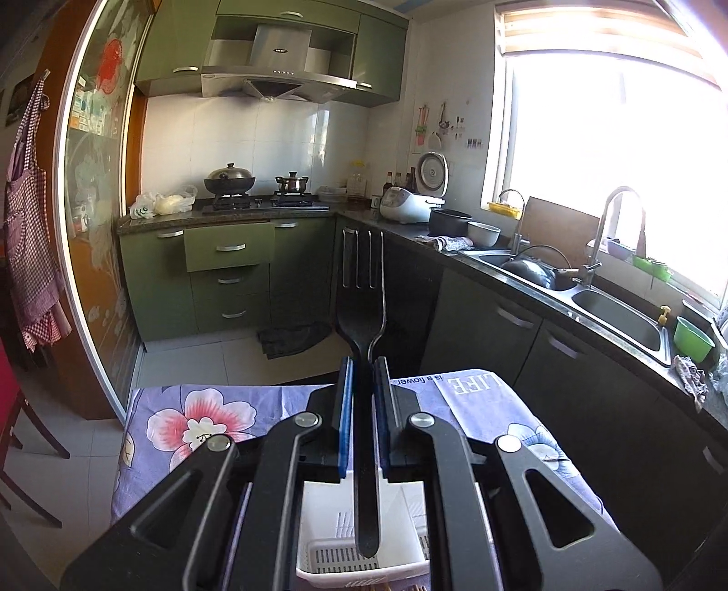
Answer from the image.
From where the picture was taken, the spot at pixel 587,190 is about 3.0ft away.
Between the spot at pixel 303,378 and the spot at pixel 600,256, the one that lies farther from the camera is the spot at pixel 303,378.
Relative to the camera, the spot at pixel 352,275 sits at a depth of 0.5ft.
From the look of it, the spot at pixel 393,127 is 5.8ft from the camera.
The spot at pixel 251,131 appears at a camera distance of 5.2ft.
